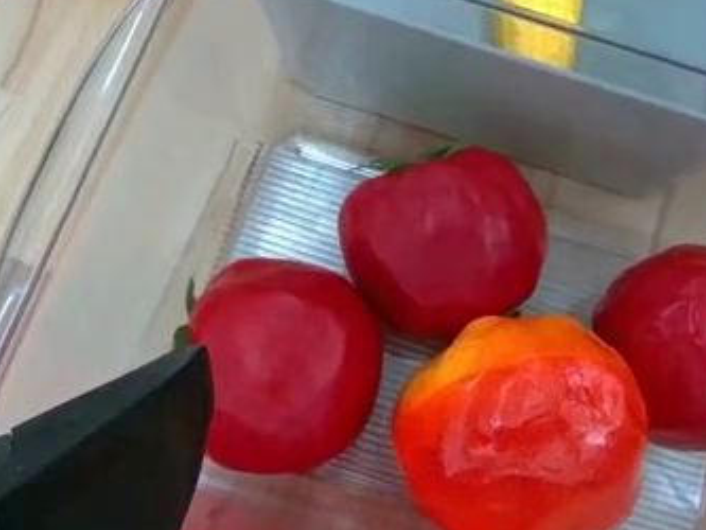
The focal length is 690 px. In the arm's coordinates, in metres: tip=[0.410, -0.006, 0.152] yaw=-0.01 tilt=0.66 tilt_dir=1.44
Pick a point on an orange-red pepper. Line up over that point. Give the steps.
Orange-red pepper: pixel (524, 433)
Spot straight below the gripper: (412, 423)
Error right in the picture ≈ 0.029 m
Error up in the picture ≈ -0.003 m
Picture right, in the arm's axes = (cos(yaw), sin(yaw)) = (cos(-0.01), sin(-0.01)) = (1.000, -0.010)
Picture up, in the arm's axes = (-sin(yaw), cos(yaw)) = (0.010, 1.000)
Move = error right × picture right + error up × picture up = 0.029 × (1.000, -0.010) + (-0.003) × (0.010, 1.000) = (0.029, -0.003) m
New position = tip + move = (0.410, -0.006) + (0.029, -0.003) = (0.439, -0.009) m
Length of the move = √(0.029² + (-0.003)²) = 0.029 m
Lined up before the move (within 0.02 m)? 0.029 ≥ 0.02, so no
